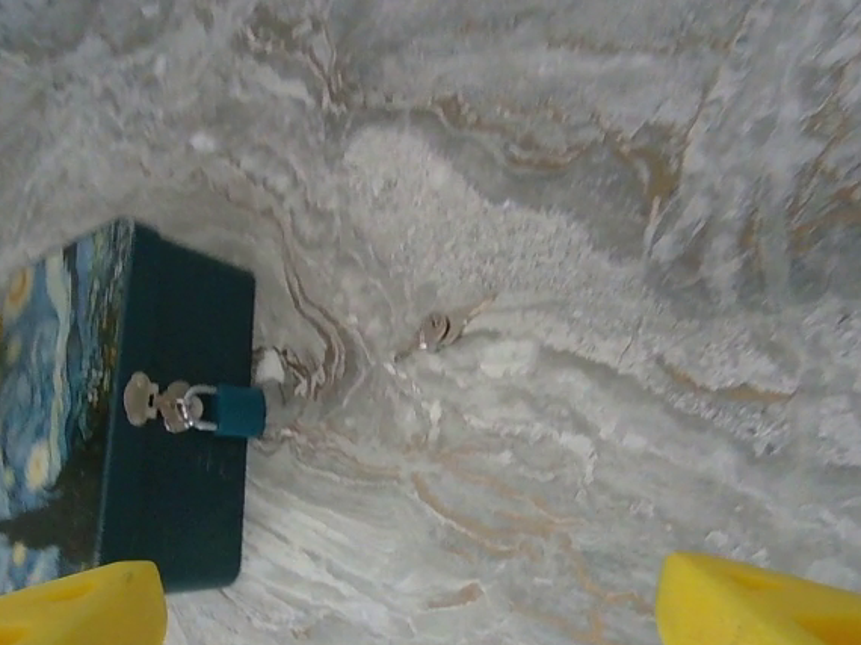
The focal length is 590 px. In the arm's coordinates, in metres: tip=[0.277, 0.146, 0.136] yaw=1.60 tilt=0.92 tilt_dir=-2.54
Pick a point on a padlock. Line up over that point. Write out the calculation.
Padlock: at (239, 408)
Spot straight below the gripper: (631, 560)
Offset right in the picture ~ -0.169 m
Offset up in the picture ~ 0.070 m
Picture right, in the arm's axes = (cos(yaw), sin(yaw)) = (cos(1.60), sin(1.60)) = (-0.029, 1.000)
Picture up, in the arm's axes = (-sin(yaw), cos(yaw)) = (-1.000, -0.029)
Move = offset right * picture right + offset up * picture up = -0.169 * (-0.029, 1.000) + 0.070 * (-1.000, -0.029) = (-0.065, -0.171) m
Goal = tip + move = (0.277, 0.146) + (-0.065, -0.171) = (0.212, -0.025) m
Distance to move = sqrt((-0.065)**2 + (-0.171)**2) = 0.183 m
Already lined up (within 0.02 m)? 0.183 >= 0.02, so no
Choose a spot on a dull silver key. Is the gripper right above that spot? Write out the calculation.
Dull silver key: at (437, 328)
Spot straight below the gripper: (631, 560)
Offset right in the picture ~ -0.067 m
Offset up in the picture ~ 0.094 m
Picture right, in the arm's axes = (cos(yaw), sin(yaw)) = (cos(1.60), sin(1.60)) = (-0.029, 1.000)
Picture up, in the arm's axes = (-sin(yaw), cos(yaw)) = (-1.000, -0.029)
Move = offset right * picture right + offset up * picture up = -0.067 * (-0.029, 1.000) + 0.094 * (-1.000, -0.029) = (-0.092, -0.070) m
Goal = tip + move = (0.277, 0.146) + (-0.092, -0.070) = (0.185, 0.076) m
Distance to move = sqrt((-0.092)**2 + (-0.070)**2) = 0.116 m
Lined up (within 0.02 m)? 0.116 >= 0.02, so no
